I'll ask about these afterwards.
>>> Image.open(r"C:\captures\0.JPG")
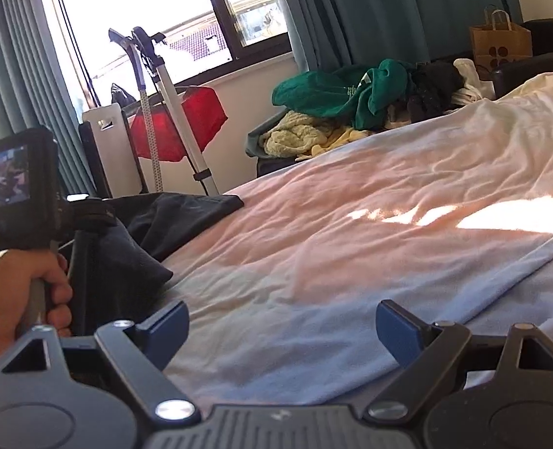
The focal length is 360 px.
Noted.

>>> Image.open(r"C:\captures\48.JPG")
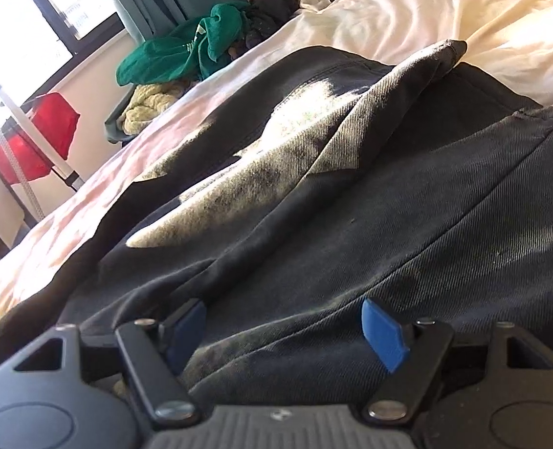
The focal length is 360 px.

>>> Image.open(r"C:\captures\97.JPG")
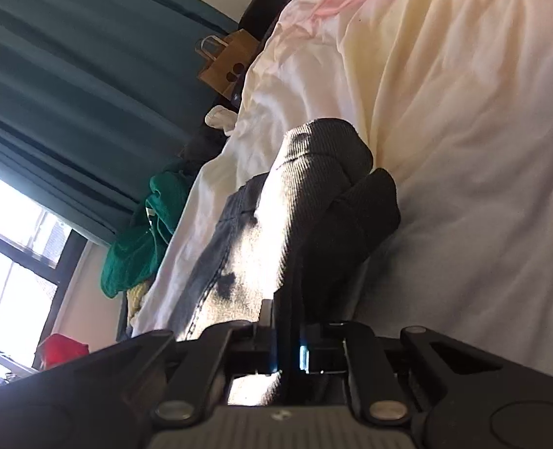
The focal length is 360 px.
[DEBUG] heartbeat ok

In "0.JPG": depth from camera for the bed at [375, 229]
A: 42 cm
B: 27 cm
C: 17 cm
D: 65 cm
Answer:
A
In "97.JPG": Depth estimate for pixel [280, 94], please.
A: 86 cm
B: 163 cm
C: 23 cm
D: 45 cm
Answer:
D
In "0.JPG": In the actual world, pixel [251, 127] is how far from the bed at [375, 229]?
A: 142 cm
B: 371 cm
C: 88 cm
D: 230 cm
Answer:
A
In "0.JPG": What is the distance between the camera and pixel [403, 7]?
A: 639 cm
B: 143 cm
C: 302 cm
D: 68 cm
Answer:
B
